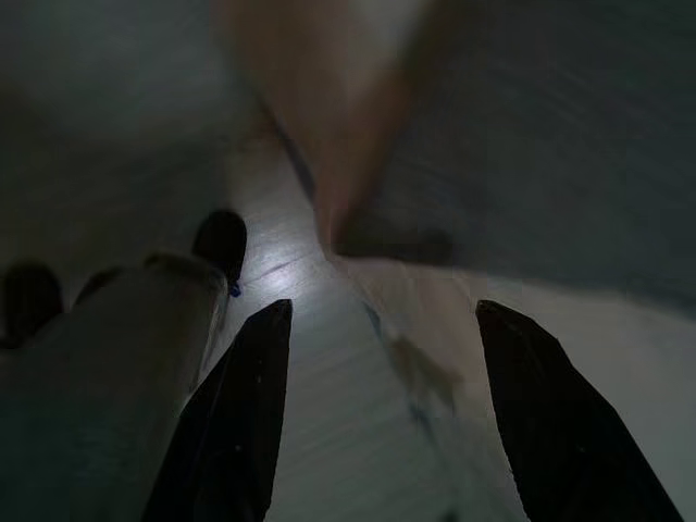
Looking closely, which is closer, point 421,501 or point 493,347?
point 493,347

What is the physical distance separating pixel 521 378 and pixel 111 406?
0.363 ft

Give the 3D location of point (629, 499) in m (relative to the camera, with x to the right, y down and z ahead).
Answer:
(0.040, 0.034, 0.062)

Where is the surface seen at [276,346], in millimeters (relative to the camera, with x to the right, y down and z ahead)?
(-15, 19, 93)

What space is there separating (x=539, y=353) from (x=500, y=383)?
16 mm

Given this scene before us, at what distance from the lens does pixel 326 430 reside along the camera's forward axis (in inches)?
33.16

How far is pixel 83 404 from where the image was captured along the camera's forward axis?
0.410 ft

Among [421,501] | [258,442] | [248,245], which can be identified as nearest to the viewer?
[258,442]

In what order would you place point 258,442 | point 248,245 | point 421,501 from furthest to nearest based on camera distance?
1. point 421,501
2. point 248,245
3. point 258,442

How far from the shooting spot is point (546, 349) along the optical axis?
8.5 cm

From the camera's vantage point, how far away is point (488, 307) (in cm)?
10.3

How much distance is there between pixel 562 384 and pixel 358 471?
0.90 metres

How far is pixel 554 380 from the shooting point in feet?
0.26

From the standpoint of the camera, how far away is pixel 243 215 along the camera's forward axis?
1.928 feet

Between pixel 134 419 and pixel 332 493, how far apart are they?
2.889ft

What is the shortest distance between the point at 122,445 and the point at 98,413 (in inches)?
0.63

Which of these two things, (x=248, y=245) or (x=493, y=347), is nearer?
(x=493, y=347)

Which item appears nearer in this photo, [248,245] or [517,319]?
[517,319]

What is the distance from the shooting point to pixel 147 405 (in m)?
0.13

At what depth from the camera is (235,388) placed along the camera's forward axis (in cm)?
7.6

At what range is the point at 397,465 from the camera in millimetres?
865

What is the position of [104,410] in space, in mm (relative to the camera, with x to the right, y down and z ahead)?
(-68, 44, 124)
